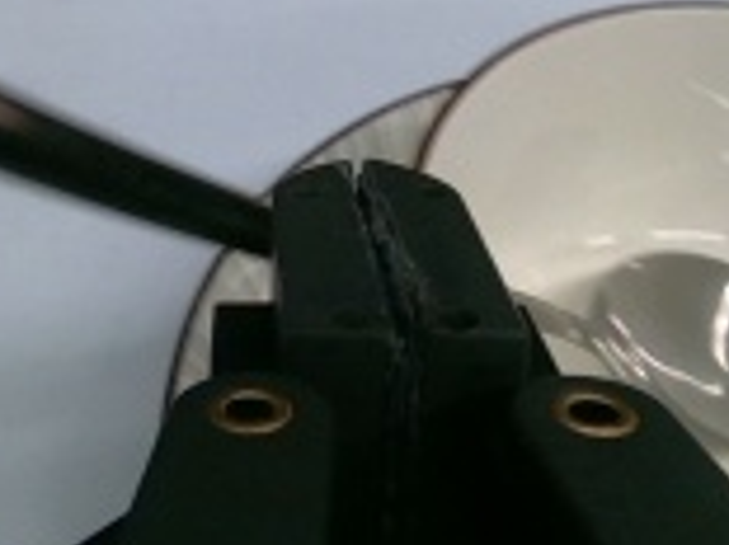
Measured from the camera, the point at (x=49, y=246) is 21.4 cm away.
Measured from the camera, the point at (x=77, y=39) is 25.4 cm away.
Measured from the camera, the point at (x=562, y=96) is 16.3 cm away.
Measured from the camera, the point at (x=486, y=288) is 8.9 cm away.
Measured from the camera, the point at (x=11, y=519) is 17.9 cm away.
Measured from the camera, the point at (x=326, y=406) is 7.4 cm away.
